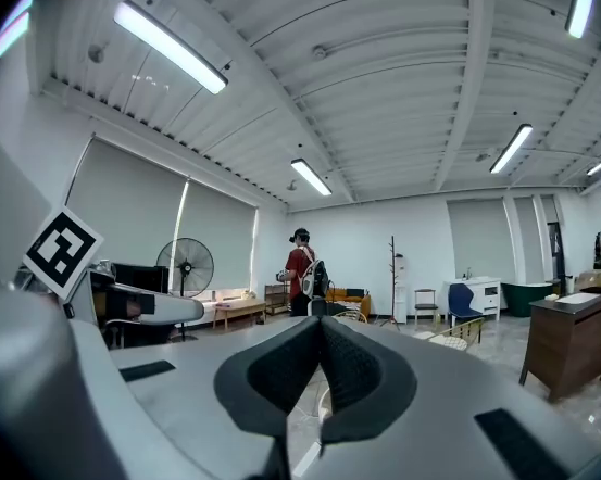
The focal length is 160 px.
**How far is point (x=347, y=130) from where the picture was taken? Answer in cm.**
189.7 cm.

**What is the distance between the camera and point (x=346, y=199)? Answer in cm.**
385.1 cm.

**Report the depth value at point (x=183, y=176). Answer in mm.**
2551 mm.

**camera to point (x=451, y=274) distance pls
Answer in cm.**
247.4 cm.

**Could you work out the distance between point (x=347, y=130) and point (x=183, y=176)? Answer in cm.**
282.3 cm.

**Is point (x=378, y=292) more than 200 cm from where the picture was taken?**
Yes.

